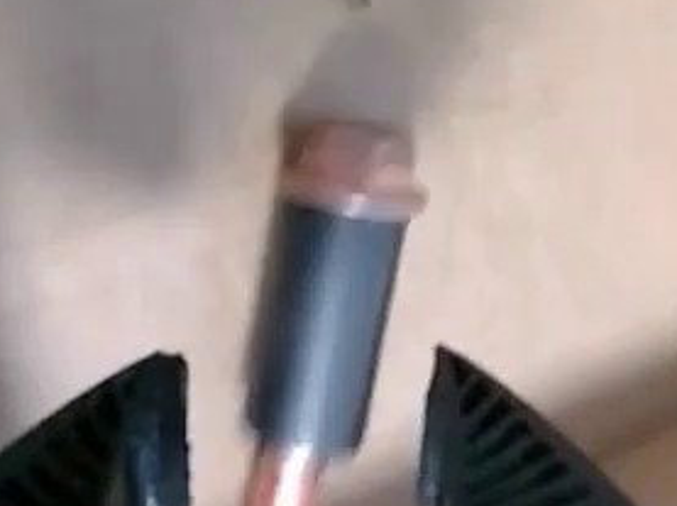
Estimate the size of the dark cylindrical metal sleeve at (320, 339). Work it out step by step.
Real size ~ 3.7 cm
Edge pixels: (302, 445), (341, 216)
Apparent size = sqrt((341 - 302)**2 + (445 - 216)**2) = 232 px
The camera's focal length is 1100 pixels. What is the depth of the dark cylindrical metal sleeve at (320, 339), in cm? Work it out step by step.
Distance = focal length * real size / apparent size = 1100 * 3.7 / 232 = 17.5 cm
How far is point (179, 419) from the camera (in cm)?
12.4
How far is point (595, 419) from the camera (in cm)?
21.0
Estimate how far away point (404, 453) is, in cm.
19.2
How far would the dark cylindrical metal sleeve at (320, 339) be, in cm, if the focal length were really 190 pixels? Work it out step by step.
Distance = focal length * real size / apparent size = 190 * 3.7 / 232 = 3.0 cm
